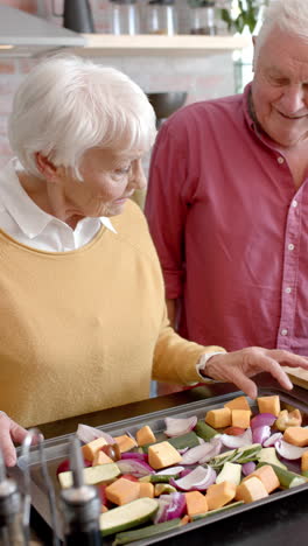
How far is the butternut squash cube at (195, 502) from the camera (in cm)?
105.4
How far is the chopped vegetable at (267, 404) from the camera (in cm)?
139.1
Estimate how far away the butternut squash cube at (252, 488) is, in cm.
108.2
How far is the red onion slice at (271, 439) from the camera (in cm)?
127.9
